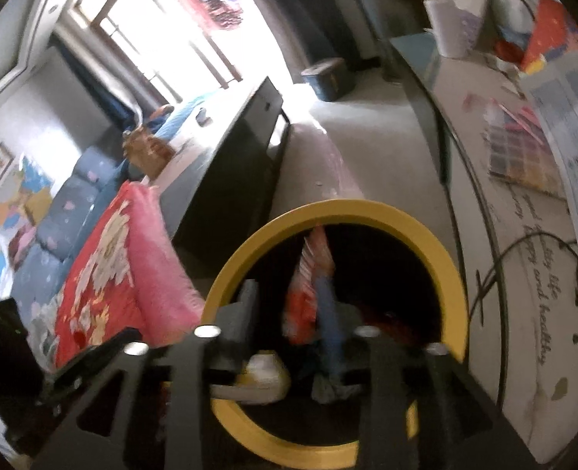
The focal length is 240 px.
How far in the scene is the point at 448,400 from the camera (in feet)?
0.14

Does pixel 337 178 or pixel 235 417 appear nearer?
pixel 235 417

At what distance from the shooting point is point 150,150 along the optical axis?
95.0cm

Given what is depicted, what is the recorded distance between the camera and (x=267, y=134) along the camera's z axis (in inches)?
45.64

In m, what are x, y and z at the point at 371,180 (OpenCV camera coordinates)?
(0.340, -0.222, 0.929)

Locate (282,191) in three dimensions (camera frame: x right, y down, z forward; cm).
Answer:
(-3.1, -21.6, 116.6)

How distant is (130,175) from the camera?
1.83 metres

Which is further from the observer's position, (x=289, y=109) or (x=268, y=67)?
(x=268, y=67)

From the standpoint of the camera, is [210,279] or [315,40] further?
[315,40]

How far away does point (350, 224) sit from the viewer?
25.2cm

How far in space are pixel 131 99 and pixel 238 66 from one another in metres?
1.28

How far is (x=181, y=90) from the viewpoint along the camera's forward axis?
218.2 centimetres

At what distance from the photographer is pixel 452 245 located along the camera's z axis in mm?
619

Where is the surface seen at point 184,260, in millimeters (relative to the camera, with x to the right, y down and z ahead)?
(-286, 70, 610)

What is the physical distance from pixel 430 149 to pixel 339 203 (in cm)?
78.8

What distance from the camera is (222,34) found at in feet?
6.03

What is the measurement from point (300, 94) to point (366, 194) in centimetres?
130.8

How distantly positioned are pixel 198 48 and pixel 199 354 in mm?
2581

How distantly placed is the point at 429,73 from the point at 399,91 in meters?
0.92

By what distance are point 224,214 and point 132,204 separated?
34.4cm

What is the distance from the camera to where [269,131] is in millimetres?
1194

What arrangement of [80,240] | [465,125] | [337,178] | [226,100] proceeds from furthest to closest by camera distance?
[80,240], [226,100], [337,178], [465,125]

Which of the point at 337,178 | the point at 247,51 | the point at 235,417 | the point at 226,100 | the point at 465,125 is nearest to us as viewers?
the point at 235,417
